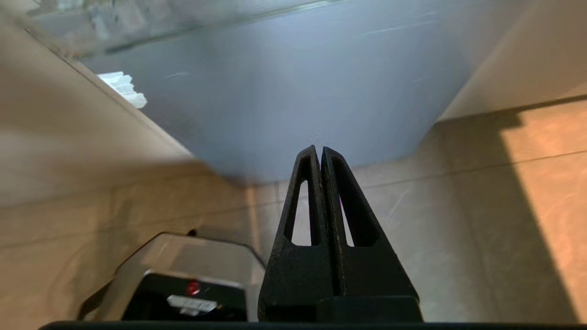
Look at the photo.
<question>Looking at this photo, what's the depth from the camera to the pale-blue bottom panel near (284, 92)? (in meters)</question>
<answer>0.518 meters</answer>
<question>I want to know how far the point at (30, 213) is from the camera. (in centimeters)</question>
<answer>117.9 centimeters</answer>
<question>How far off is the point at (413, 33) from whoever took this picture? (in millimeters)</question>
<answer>426 millimeters</answer>
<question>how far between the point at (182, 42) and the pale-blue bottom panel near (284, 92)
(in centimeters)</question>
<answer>19.1 centimeters</answer>
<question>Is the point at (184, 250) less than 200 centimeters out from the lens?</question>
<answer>yes</answer>
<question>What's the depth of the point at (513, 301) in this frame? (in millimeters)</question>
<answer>879 millimeters</answer>
